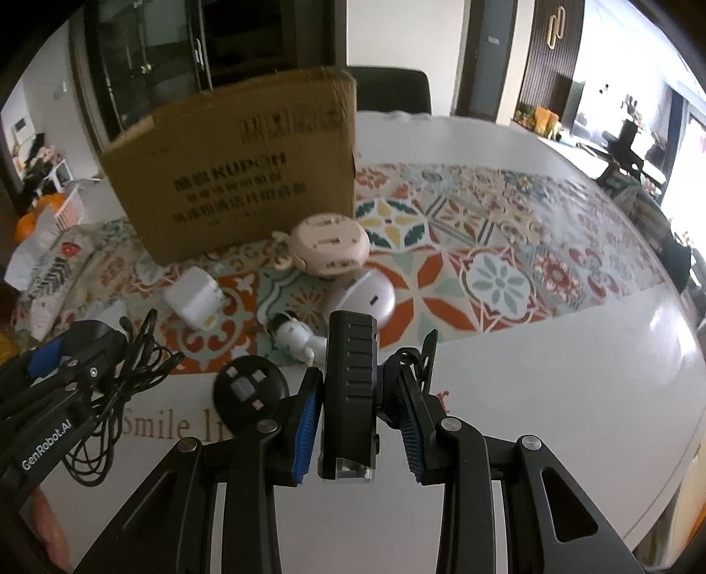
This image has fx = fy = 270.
<question>Distance from camera to the surface at x=309, y=324 minus distance to the surface at x=477, y=397: what is it? Answer in metres.</question>
<answer>The gap is 0.034 metres.</answer>
<question>Distance from camera to the surface at x=456, y=354 minus distance to the surface at x=429, y=504: what is it? Answer in metres.</question>
<answer>The gap is 0.062 metres.</answer>
<question>Depth of the surface at x=414, y=331 from the viewer? Answer in metres.</question>
<answer>Depth: 0.213 metres.</answer>
<question>Depth reading at the surface at x=324, y=92? Answer in metres.</question>
<answer>The camera is 0.160 metres from the surface at x=324, y=92.</answer>
